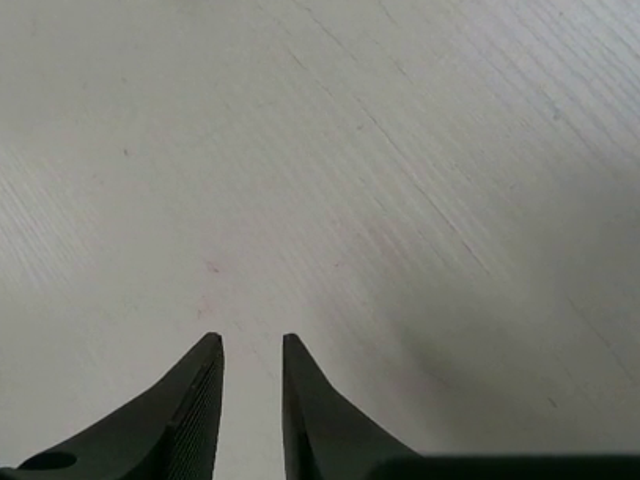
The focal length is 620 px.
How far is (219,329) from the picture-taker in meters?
0.250

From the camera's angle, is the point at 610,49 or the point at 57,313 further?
the point at 57,313

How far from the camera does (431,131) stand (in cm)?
19.2

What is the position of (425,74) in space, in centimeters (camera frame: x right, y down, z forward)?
(3.1, -4.9, 19.1)

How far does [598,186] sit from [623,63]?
3.1 centimetres

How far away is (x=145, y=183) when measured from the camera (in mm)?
257

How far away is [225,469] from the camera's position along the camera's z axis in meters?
0.262

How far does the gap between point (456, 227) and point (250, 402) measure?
113mm

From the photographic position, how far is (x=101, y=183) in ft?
0.890

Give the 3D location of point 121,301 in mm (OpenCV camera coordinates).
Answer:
(-92, 28, 278)

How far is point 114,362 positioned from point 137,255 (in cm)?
6.0

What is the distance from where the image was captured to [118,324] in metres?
0.282

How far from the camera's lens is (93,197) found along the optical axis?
0.276 meters

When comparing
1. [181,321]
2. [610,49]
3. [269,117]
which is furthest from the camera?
[181,321]

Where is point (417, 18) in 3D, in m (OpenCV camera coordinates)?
(0.029, -0.065, 0.189)

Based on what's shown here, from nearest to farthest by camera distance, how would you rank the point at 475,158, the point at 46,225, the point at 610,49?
1. the point at 610,49
2. the point at 475,158
3. the point at 46,225

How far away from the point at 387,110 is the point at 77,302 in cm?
18.5

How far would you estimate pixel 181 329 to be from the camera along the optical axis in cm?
26.1

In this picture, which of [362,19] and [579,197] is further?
[362,19]

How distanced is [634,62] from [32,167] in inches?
10.15

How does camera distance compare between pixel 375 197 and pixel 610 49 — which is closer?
pixel 610 49

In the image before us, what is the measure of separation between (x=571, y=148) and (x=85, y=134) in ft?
0.656

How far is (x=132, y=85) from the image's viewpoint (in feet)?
0.826
